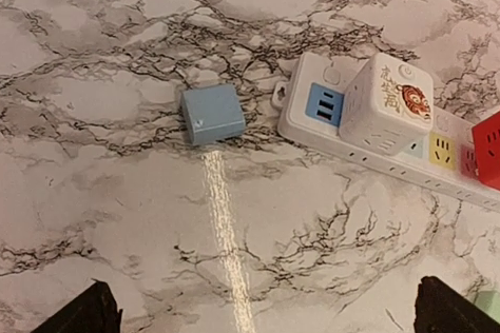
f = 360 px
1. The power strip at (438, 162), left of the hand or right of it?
Right
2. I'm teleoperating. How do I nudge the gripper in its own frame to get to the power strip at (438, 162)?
16.1 centimeters to the right, 7.5 centimeters down, 19.7 centimeters forward
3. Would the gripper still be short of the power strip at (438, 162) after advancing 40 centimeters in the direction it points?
No
